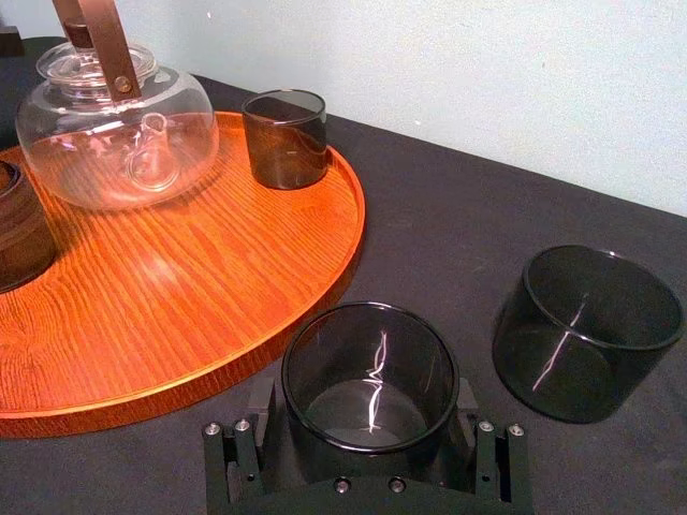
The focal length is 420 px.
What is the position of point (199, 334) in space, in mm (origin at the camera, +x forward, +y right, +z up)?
(233, -81, -39)

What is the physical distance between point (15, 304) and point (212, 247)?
118 millimetres

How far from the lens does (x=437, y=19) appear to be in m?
0.365

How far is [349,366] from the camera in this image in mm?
196

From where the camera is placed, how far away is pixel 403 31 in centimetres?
38.8

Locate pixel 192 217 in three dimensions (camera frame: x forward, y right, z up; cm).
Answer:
(31.7, -11.5, 3.5)

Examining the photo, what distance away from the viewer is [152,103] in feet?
0.953

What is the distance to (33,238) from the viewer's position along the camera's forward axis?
0.840ft

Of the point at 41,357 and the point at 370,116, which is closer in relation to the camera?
the point at 41,357

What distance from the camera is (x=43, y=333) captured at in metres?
0.234

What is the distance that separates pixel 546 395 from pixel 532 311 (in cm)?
4.2

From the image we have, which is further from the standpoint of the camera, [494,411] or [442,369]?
[494,411]

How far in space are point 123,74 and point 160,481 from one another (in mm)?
236

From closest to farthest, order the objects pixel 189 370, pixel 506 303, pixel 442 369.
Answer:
pixel 442 369 → pixel 189 370 → pixel 506 303

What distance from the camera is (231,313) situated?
0.802 ft

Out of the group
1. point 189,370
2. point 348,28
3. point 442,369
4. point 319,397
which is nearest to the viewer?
point 442,369

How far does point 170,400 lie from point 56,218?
20.5cm

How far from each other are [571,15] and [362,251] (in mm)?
236

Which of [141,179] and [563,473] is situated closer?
[563,473]

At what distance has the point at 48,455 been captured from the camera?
0.614 ft

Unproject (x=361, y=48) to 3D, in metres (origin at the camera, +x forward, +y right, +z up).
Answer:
(0.421, 0.015, 0.215)

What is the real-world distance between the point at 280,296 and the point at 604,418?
180 millimetres

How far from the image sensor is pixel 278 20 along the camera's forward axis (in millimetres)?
459
